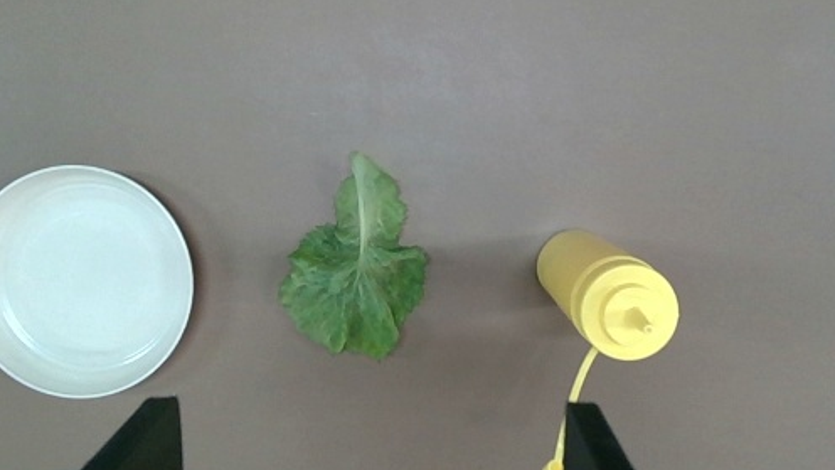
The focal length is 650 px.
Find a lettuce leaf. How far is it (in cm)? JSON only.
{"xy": [352, 288], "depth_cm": 55.3}
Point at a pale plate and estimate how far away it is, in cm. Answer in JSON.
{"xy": [74, 258], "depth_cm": 56.4}
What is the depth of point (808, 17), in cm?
55.7
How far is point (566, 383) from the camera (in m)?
0.572
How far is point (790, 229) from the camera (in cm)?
56.5
